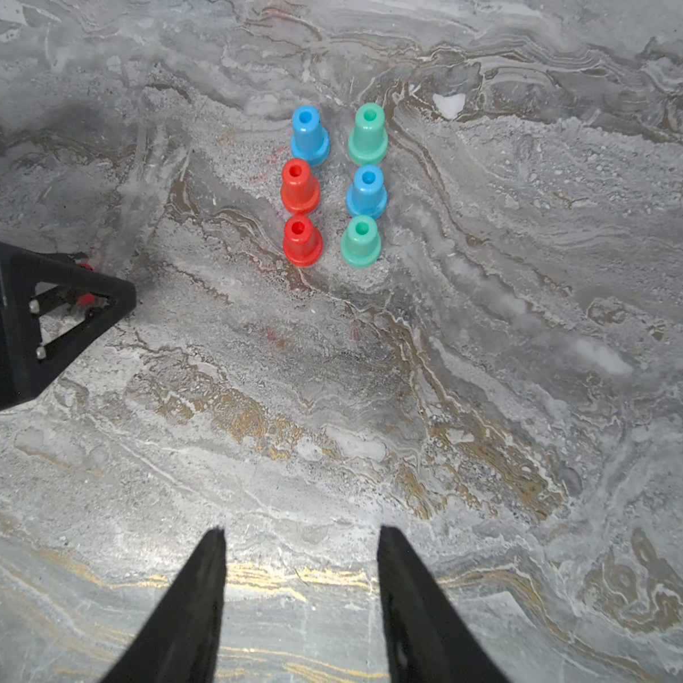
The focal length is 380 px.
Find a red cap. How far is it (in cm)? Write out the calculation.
Position in the image: (301, 233)
Edge pixels: (303, 215), (303, 266)
Span in pixels = 266 − 215 = 51 px
True span ≈ 3.2 cm
Depth = focal length × true span ÷ span in pixels = 380 × 3.2 ÷ 51 = 23.8 cm
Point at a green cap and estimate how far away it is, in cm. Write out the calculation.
Position in the image: (362, 245)
Edge pixels: (360, 215), (360, 267)
Span in pixels = 267 − 215 = 52 px
True span ≈ 3.1 cm
Depth = focal length × true span ÷ span in pixels = 380 × 3.1 ÷ 52 = 22.7 cm
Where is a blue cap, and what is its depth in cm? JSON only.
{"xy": [308, 134], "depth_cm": 23.4}
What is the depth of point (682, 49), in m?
0.248
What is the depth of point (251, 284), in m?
0.259
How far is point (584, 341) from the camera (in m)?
0.232
